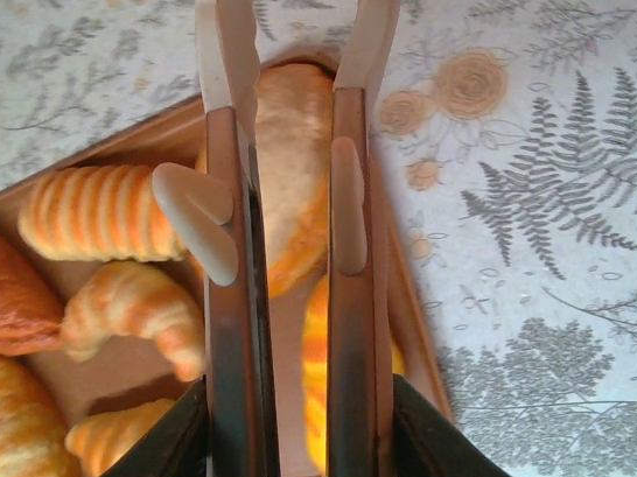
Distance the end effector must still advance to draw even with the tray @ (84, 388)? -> The tray is 19.3cm ahead.
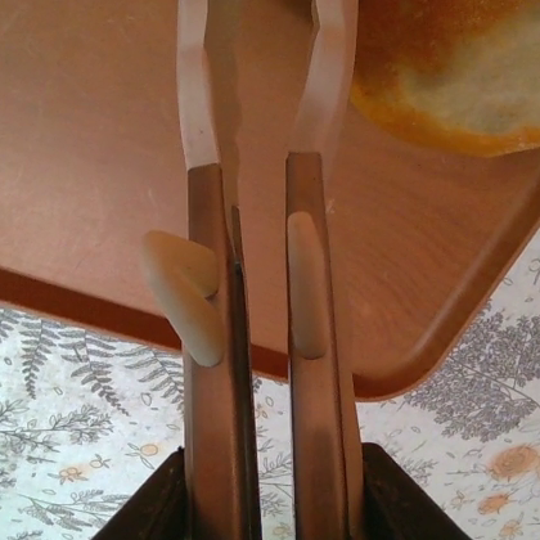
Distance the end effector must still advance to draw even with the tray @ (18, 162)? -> The tray is 10.5cm ahead.
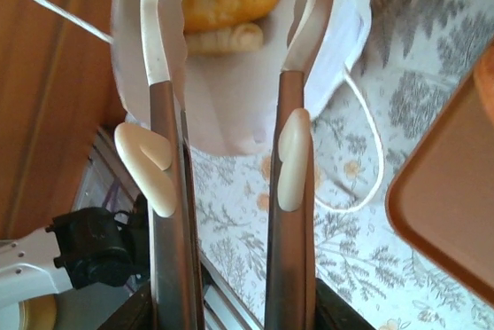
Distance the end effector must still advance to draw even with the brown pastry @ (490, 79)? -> The brown pastry @ (490, 79) is 15.8cm ahead.
